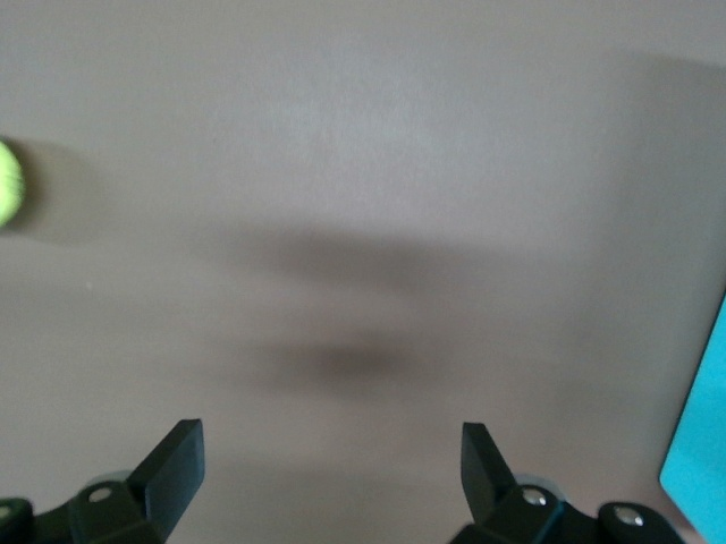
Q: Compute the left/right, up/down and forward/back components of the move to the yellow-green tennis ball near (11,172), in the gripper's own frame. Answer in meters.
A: left by 0.222 meters, up by 0.112 meters, forward by 0.140 meters
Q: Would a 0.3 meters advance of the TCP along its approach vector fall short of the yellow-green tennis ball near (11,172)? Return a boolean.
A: false
